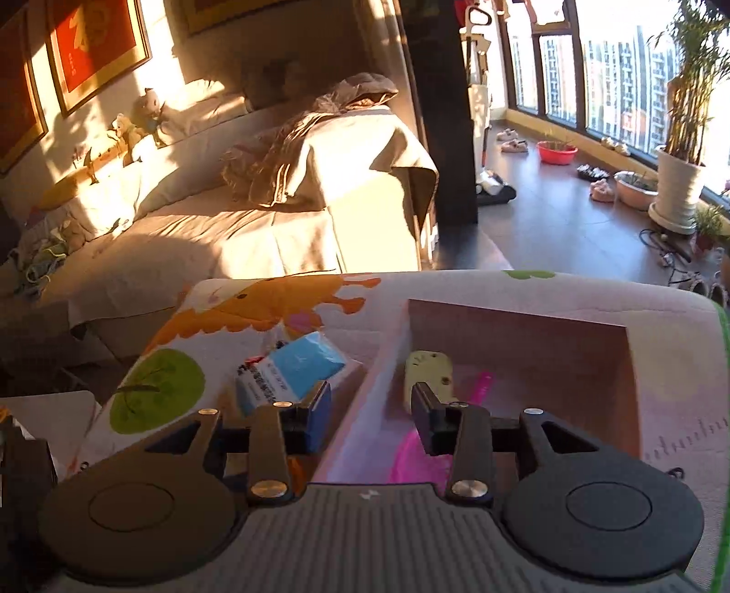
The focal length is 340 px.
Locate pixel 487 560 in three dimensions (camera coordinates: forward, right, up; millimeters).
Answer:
(36, 17, -36)

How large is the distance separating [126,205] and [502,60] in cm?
384.7

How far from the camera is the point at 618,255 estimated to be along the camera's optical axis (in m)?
1.22

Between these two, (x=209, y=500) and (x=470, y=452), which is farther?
(x=470, y=452)

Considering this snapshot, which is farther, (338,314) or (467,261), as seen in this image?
(467,261)

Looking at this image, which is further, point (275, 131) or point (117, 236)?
point (117, 236)

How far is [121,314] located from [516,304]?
124.1 centimetres

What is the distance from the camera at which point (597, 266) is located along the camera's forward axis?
119.8cm

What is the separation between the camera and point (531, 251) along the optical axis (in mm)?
1338

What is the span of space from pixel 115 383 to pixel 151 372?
41.81 inches

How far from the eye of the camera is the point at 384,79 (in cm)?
87.9

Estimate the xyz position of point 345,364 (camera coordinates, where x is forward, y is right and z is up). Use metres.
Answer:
(0.286, -0.021, -0.047)

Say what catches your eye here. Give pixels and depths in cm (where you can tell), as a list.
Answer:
- yellow toy [429, 370]: 27.3 cm
- pink net [415, 461]

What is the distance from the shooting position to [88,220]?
134.5cm

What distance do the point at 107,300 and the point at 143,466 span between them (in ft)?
4.20

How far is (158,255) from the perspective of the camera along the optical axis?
0.94 m

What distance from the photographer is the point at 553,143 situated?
2.19m

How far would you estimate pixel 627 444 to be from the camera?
0.16 m
